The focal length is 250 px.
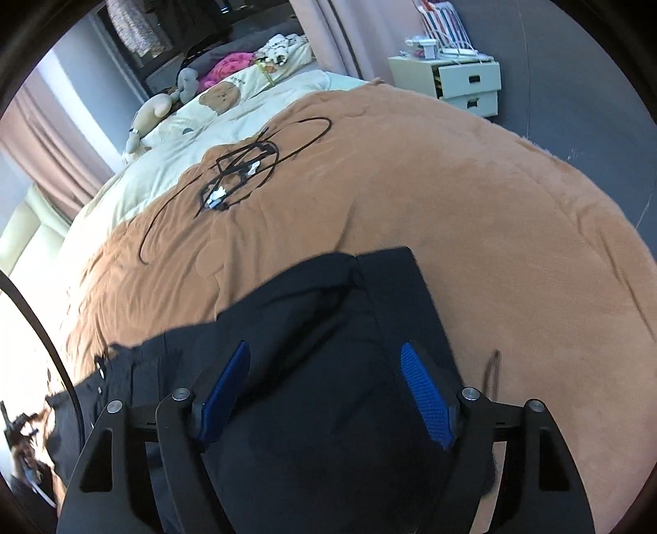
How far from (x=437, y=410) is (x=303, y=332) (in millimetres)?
106

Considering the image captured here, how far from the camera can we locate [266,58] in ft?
2.624

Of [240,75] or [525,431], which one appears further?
[240,75]

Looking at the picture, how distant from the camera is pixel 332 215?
0.825 feet

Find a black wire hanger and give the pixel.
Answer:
(242,164)

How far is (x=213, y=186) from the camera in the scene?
378mm

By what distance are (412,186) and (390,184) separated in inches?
0.87

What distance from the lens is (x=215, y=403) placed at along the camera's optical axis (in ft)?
0.226

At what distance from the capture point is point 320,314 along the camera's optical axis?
0.168 metres

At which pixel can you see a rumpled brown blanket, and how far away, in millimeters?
(411, 214), 224 millimeters

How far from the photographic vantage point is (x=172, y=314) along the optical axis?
252mm

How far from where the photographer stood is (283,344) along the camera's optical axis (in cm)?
15.9

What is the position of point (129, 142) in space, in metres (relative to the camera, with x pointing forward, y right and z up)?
(0.791, -0.861, 0.580)

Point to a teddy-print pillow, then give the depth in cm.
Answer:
[222,97], 82.0 cm

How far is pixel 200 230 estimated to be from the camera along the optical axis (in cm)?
31.2

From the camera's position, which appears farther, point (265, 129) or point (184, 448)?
point (265, 129)

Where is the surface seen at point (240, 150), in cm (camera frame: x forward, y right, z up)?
(42.1, -15.9, 22.7)

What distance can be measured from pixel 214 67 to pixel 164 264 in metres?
1.094

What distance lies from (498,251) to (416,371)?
14.3 cm

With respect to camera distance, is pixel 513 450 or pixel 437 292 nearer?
pixel 513 450
